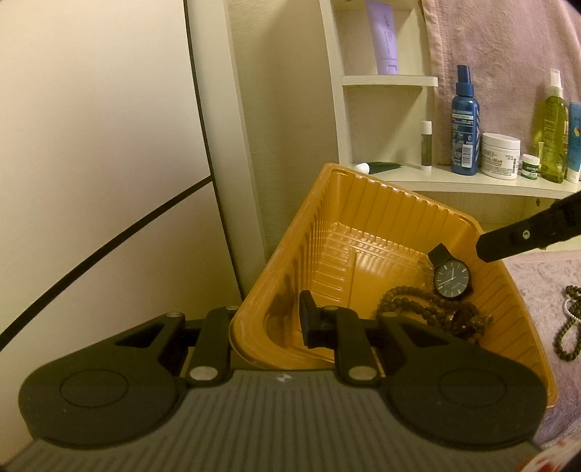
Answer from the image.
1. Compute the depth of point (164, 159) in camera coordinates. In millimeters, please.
That's 317 millimeters.
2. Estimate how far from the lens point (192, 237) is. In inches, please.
Its depth is about 15.1 inches.
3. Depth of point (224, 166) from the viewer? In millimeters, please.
Estimated at 423 millimeters.
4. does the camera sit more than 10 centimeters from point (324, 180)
yes
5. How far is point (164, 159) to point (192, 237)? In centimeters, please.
Somewhere around 12.4 centimeters.
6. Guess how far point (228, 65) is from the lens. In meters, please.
I'd say 0.344 meters.
